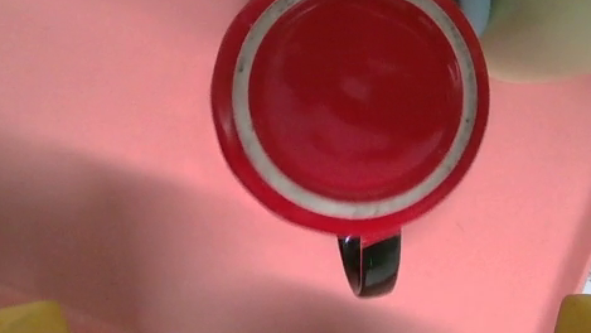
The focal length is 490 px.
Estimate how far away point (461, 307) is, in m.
0.230
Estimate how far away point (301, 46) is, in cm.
13.8
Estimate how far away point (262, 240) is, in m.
0.223
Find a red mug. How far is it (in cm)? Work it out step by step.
Location: (349, 85)
Edge pixels: (250, 2), (451, 191)
Span in pixels = sqrt((451 - 250)^2 + (191 - 2)^2) = 276 px
Real span: about 7.8 cm
Distance = focal length * real span / span in pixels = 490 * 7.8 / 276 = 13.8 cm
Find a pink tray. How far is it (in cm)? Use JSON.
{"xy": [63, 148], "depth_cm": 21.6}
